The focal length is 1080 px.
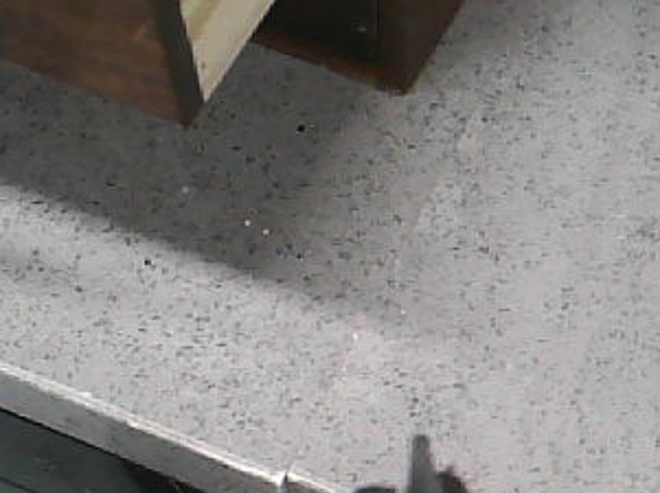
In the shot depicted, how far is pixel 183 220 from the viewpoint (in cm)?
41.6

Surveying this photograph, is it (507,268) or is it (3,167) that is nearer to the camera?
(507,268)

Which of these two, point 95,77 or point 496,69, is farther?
point 496,69

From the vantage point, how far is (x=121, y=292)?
15.68 inches

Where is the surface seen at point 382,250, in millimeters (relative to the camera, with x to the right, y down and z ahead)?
(20, 2, 405)

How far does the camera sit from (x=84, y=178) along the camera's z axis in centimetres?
42.8

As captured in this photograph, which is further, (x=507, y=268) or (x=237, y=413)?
(x=507, y=268)

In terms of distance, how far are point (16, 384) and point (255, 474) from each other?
95mm

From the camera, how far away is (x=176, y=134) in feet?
1.44

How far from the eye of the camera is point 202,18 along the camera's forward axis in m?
0.28

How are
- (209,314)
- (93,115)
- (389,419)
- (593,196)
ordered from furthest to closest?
(93,115)
(593,196)
(209,314)
(389,419)

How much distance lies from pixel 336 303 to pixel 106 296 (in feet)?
0.27

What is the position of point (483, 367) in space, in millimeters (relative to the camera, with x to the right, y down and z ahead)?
(54, 42, 375)

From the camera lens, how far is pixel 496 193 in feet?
1.37

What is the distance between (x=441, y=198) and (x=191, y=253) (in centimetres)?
9.8

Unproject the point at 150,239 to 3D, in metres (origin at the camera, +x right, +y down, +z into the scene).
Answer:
(-0.067, -0.002, 0.411)

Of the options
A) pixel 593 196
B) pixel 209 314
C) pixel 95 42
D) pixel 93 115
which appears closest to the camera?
pixel 95 42

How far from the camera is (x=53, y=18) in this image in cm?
28.5

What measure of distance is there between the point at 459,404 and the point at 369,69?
152 millimetres

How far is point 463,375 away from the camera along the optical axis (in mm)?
373

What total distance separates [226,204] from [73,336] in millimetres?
76

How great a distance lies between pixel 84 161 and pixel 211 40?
15.6 cm

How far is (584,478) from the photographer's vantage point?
1.150ft
